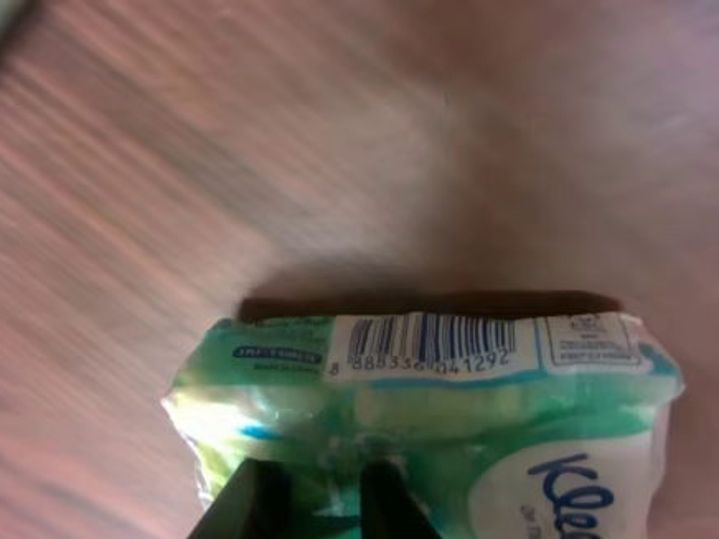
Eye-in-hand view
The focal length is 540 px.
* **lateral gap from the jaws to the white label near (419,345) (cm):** right: 1.4
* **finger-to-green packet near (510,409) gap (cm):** 3.6
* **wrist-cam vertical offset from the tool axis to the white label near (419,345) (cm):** up: 2.8
